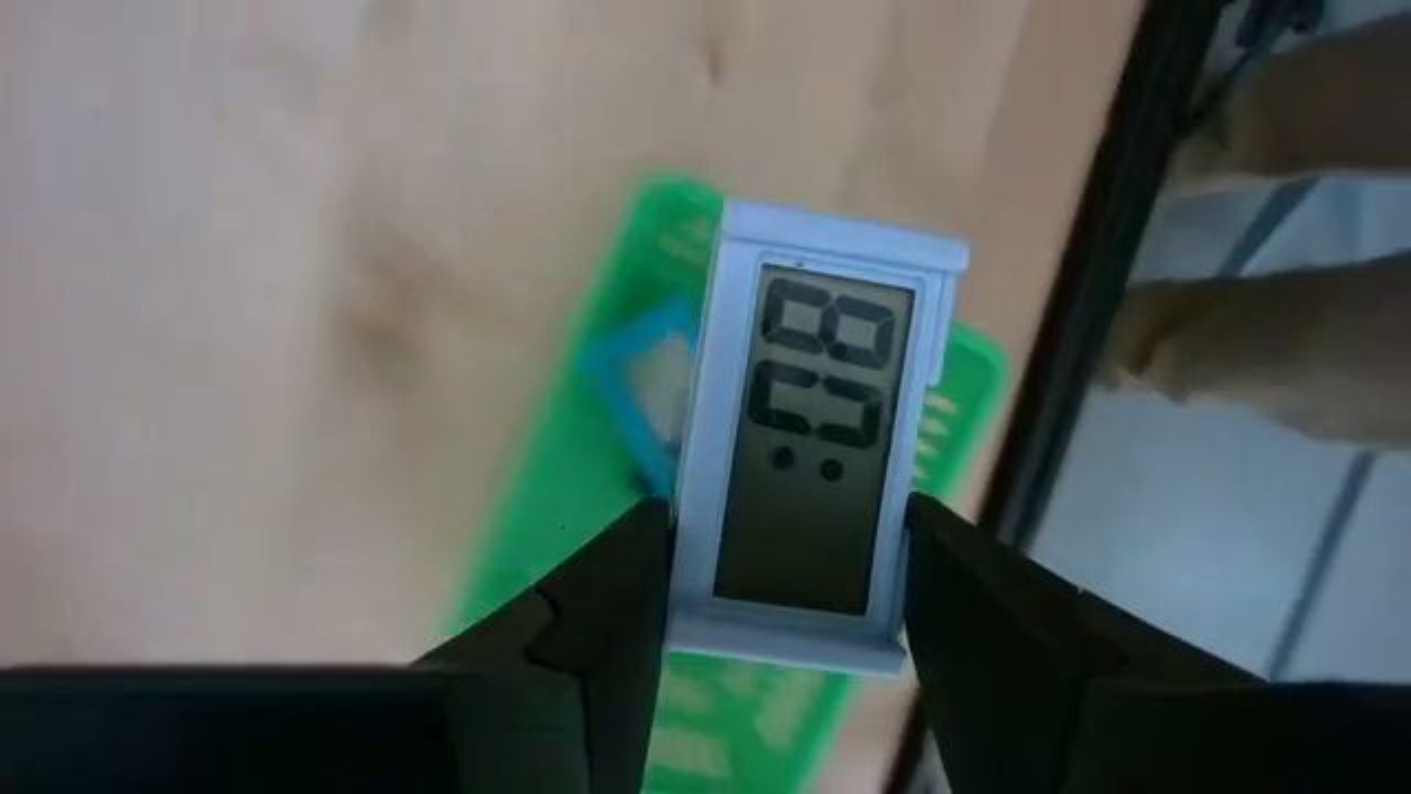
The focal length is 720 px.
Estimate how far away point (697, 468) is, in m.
0.097
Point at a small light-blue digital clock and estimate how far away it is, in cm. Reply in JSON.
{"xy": [812, 444], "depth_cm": 9.6}
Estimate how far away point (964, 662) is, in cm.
7.8
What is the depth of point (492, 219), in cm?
20.7
